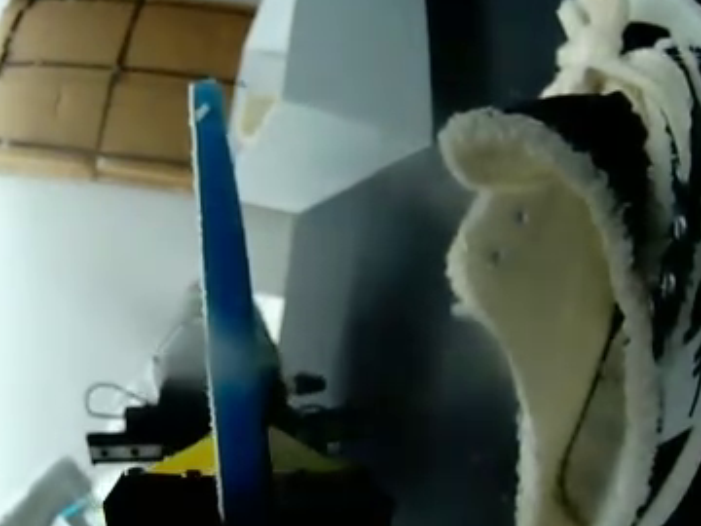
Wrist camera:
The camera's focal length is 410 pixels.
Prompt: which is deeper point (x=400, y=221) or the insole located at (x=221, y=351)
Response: Point (x=400, y=221)

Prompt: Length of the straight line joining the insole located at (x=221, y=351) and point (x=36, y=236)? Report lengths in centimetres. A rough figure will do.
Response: Around 156 cm

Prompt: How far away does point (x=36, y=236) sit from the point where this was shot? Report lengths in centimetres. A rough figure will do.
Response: Around 118 cm

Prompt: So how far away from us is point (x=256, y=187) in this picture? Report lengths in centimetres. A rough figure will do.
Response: Around 56 cm

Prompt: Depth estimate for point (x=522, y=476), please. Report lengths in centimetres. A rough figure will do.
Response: Around 15 cm

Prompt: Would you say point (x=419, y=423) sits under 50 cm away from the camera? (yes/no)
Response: Yes

